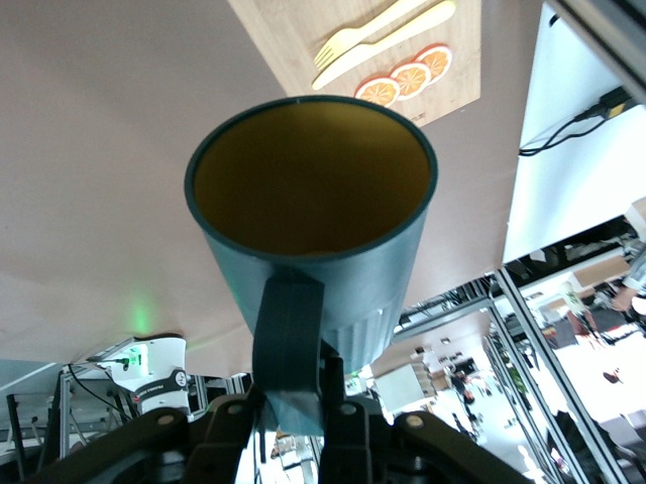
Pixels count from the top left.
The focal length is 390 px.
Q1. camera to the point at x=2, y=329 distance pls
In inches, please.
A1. approx. 29.3 in

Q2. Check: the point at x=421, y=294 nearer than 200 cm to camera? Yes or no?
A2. yes

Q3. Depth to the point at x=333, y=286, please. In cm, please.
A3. approx. 11.7 cm

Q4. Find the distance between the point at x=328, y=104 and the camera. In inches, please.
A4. approx. 5.8 in

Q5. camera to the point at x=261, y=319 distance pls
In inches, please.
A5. approx. 4.4 in

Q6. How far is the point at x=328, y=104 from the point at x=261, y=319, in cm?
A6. approx. 8.4 cm

